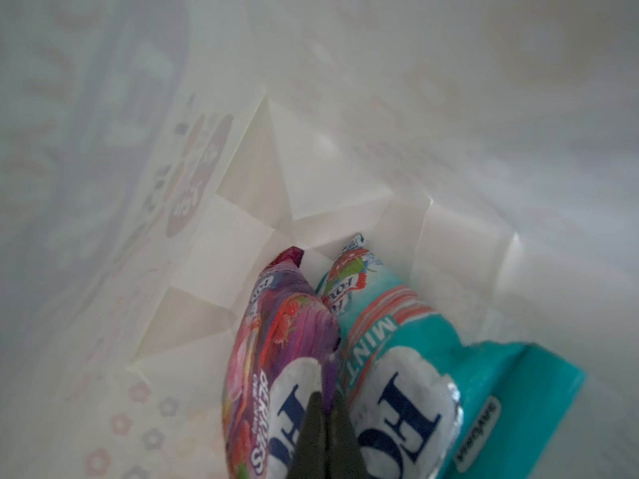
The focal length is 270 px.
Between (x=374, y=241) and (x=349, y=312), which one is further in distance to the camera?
(x=374, y=241)

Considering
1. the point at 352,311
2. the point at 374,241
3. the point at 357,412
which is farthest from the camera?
the point at 374,241

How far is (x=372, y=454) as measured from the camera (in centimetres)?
9.0

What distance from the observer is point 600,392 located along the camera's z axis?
0.372 feet

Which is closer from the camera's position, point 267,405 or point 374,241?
point 267,405

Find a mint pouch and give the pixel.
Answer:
(410, 352)

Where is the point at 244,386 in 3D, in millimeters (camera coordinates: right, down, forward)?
(-35, 64, 123)

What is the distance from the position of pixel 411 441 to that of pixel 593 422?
0.305 ft

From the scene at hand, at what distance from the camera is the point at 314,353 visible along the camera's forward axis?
0.10 meters

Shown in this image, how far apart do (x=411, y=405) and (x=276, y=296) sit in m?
0.08

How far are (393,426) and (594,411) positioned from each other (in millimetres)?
98

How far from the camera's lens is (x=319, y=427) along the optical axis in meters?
0.07

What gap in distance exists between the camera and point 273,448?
0.318 ft

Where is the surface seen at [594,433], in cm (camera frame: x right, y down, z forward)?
(11.9, 7.8, 11.1)

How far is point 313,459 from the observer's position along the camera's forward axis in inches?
2.48

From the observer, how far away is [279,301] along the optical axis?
14.0 centimetres

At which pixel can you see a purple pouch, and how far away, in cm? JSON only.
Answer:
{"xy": [285, 331], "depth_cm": 11.9}

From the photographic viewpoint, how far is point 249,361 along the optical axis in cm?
12.7

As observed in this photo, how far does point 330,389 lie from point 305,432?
2.1 cm
